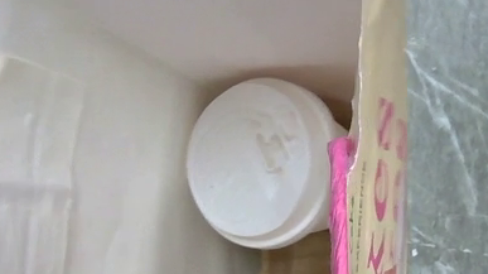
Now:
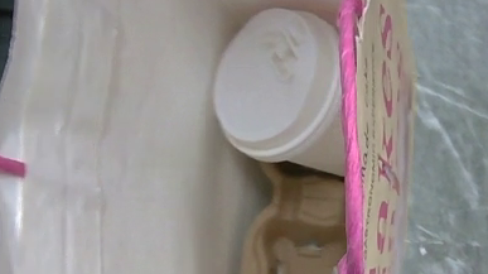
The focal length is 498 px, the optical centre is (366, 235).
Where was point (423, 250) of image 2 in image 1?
[414, 252]
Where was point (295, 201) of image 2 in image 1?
moved
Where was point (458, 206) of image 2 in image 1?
[455, 211]
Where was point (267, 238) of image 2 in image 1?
moved
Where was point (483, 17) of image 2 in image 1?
out of view
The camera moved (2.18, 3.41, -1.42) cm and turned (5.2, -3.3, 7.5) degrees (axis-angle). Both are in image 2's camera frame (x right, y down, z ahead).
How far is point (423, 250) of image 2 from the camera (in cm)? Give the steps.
Same point in image 1: (414, 252)
Lens distortion: small
Corrected for the turn = (414, 252) rotated by (-5.2, 3.3, -7.5) degrees = (448, 289)
Shift in y = 289 - 250 = 39 px
Pixels from centre = 289 - 235 = 54 px
Depth = (focal length * move down - pixels from centre * move ahead) / shift = (498 * 3.41 - 54 * (-1.42)) / 39 = (1698.18 - (-76.68)) / 39 = 1774.86 / 39 = 45.5 cm
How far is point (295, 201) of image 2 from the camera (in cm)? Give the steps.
Same point in image 1: it moved, so can't triangulate
Depth by eye ~ 38.2 cm
